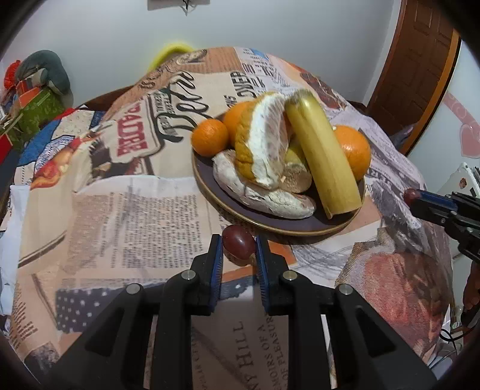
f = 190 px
Prompt: Would sliding the smaller orange at (210, 134) a little rightward in the image bring it nearer to the big orange at (355, 146)?
Response: Yes.

Prompt: With left and right reversed by mistake, which of the smaller orange at (210, 134) or the big orange at (355, 146) would be picked as 'the one on the left'?
Response: The big orange.

Prompt: Of the two sideways gaps around the brown plate at (315, 225), is the gap to the left border the smaller one?
Response: No.

